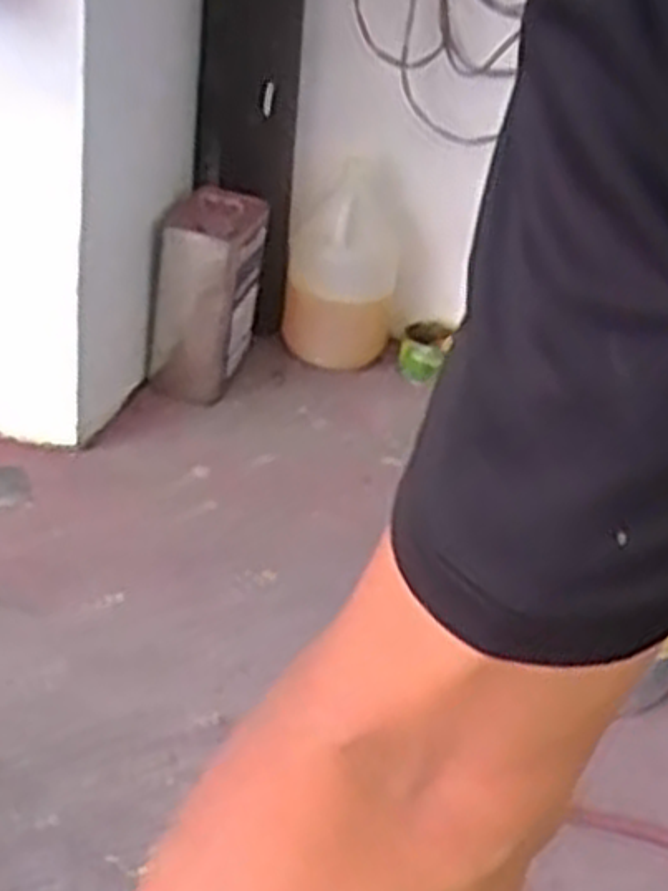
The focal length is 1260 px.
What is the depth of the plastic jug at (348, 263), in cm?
181.9
